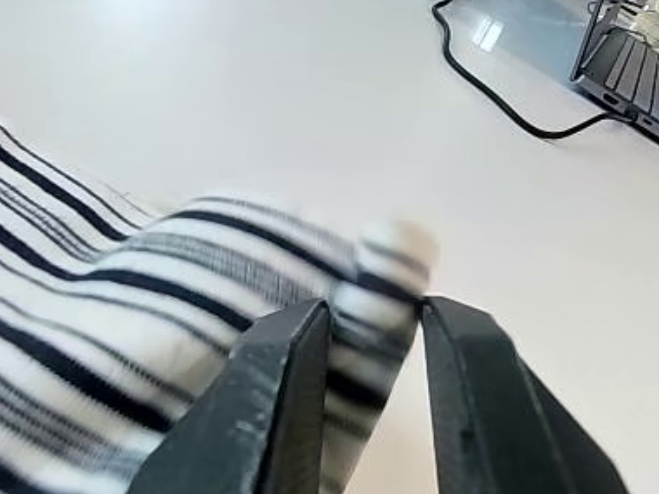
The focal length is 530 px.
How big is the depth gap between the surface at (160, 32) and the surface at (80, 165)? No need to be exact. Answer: 0.09 m more distance.
